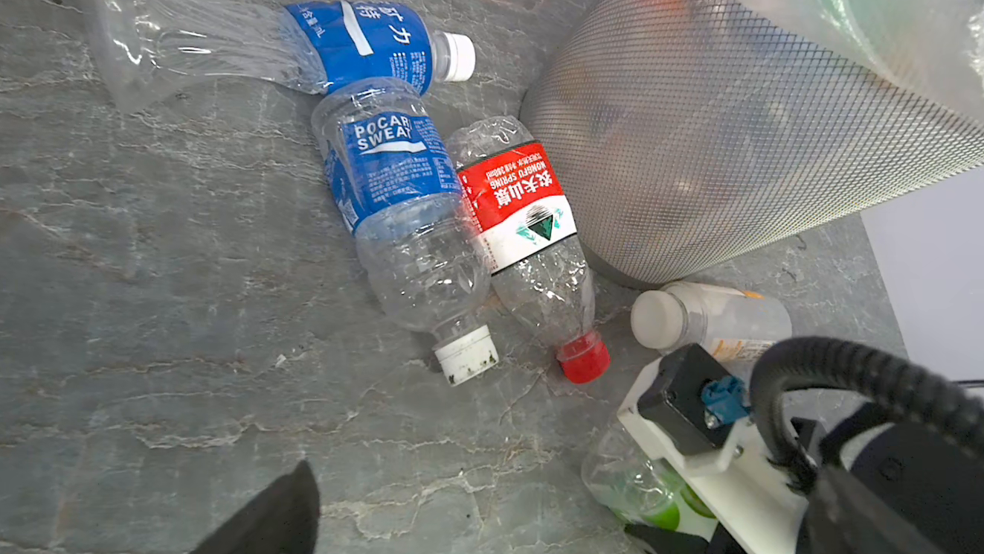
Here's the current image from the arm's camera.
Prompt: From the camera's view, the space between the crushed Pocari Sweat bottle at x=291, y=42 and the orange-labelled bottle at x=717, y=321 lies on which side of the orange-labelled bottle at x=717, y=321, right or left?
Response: left

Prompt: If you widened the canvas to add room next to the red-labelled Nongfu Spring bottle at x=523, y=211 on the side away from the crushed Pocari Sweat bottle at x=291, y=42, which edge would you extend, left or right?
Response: right

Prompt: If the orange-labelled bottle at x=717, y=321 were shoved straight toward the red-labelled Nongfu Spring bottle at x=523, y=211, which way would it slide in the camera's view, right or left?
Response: left

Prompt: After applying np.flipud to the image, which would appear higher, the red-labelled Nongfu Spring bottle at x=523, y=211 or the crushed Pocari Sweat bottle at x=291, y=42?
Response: the red-labelled Nongfu Spring bottle

